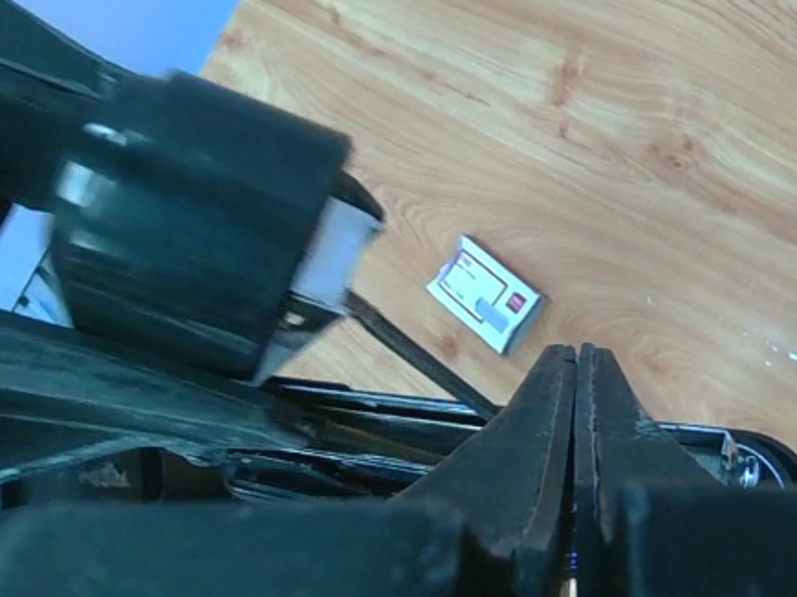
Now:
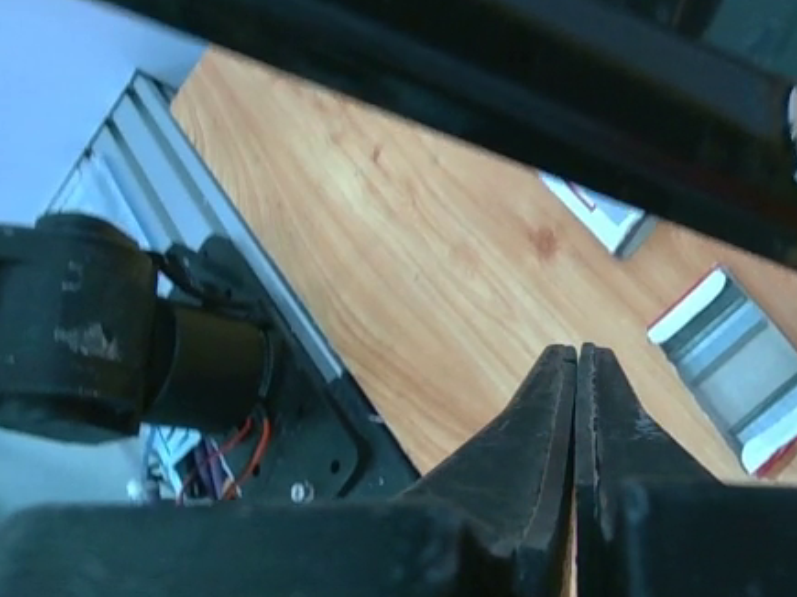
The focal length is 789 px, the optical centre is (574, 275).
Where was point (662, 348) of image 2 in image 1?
hidden
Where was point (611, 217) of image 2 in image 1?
[495, 326]
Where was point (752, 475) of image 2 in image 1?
hidden
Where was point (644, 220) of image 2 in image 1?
[520, 325]
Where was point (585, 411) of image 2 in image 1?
on the gripper
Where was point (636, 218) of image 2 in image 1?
[514, 326]
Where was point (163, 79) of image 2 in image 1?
hidden
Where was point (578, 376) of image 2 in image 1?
on the gripper
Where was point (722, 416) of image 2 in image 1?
hidden
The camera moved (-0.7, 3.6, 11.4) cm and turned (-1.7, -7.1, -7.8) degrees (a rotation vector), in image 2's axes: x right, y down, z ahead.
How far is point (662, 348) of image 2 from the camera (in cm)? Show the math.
In image 1: hidden, so can't triangulate
Depth by eye: about 29.6 cm
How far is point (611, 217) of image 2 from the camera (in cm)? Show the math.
In image 1: (495, 326)
Lens distortion: small
With the camera's turn undone = (495, 326) rotated by (1.7, 7.1, 7.8) degrees = (588, 298)
Shift in y = 298 - 217 = 81 px
Pixels from centre = 298 - 275 = 23 px
Depth = (focal length * move down - pixels from centre * move ahead) / shift = (789 * 3.6 - 23 * 11.4) / 81 = (2840.4 - 262.2) / 81 = 2578.2 / 81 = 31.8 cm
